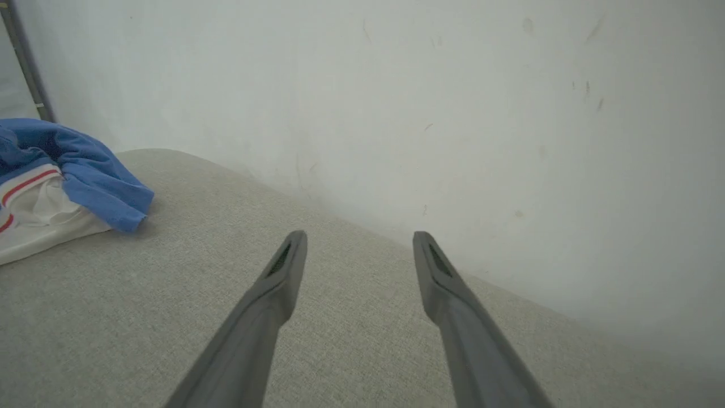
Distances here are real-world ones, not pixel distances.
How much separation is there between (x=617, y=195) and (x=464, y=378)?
360 millimetres

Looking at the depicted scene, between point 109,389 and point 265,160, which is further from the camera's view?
point 265,160

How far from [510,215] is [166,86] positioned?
78.9cm

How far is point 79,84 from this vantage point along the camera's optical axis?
0.935m

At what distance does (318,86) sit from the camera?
1.464 ft

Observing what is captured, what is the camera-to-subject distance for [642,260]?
1.021 feet

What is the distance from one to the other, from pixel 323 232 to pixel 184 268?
145 mm

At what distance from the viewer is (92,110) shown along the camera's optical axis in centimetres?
95.7

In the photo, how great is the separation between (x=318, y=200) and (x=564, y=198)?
15.46 inches

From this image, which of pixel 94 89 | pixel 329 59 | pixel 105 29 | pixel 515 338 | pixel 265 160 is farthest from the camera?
pixel 94 89

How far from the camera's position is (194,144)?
2.287ft

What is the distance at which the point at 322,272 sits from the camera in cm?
27.0

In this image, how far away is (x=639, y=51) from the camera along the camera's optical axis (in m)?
0.247

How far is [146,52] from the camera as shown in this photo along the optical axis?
2.147ft

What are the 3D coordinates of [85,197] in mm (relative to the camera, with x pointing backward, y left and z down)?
(-248, 251, -6)

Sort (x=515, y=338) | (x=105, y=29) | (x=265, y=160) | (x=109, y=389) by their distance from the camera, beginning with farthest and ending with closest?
(x=105, y=29) > (x=265, y=160) > (x=515, y=338) > (x=109, y=389)

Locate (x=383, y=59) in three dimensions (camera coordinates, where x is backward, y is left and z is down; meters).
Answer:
(-0.376, -0.033, -0.195)

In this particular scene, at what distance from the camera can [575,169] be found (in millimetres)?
313

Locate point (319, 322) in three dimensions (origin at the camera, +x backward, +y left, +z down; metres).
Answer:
(-0.218, 0.031, 0.093)

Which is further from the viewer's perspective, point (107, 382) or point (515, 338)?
point (515, 338)

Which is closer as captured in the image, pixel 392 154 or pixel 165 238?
pixel 165 238

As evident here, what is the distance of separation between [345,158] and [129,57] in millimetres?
685

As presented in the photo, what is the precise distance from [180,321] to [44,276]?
0.129 m
